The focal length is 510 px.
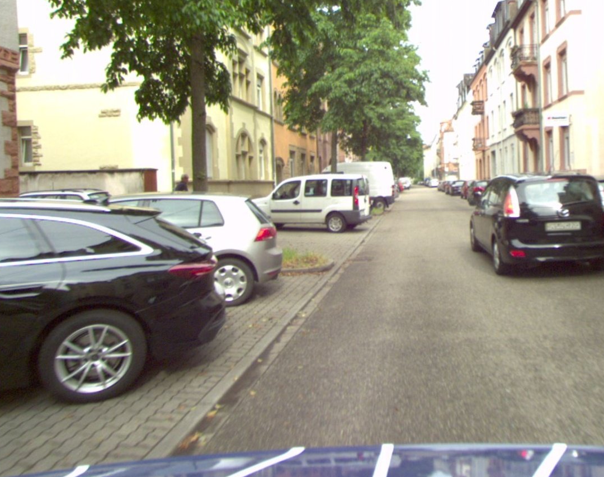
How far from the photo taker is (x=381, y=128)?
124 feet

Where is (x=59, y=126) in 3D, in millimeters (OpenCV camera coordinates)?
(-8608, -4240, 20319)

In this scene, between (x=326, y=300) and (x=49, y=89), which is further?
(x=49, y=89)

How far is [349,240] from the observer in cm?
1491

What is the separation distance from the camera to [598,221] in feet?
20.5

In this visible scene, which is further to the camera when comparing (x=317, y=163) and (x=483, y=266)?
(x=317, y=163)

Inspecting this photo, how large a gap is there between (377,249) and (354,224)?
8.97ft

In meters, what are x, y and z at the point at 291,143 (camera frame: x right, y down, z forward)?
(-0.33, -6.30, 33.80)

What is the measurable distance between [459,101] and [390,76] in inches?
2303

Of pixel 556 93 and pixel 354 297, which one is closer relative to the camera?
pixel 354 297

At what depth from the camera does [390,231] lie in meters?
16.8

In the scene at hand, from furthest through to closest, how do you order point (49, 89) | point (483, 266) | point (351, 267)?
1. point (49, 89)
2. point (351, 267)
3. point (483, 266)

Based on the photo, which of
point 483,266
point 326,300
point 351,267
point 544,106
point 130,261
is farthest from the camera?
point 544,106

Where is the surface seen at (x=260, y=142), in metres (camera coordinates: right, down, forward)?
(-1.88, -5.09, 27.27)

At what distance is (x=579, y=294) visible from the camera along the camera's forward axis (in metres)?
6.57

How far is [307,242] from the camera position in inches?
570

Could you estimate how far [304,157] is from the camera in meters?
39.0

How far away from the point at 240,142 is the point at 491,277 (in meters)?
17.5

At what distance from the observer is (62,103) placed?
20178 mm

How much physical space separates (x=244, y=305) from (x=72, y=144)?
1615 centimetres

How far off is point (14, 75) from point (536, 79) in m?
23.1

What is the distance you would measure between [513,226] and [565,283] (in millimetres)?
1644

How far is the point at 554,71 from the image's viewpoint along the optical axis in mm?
21847
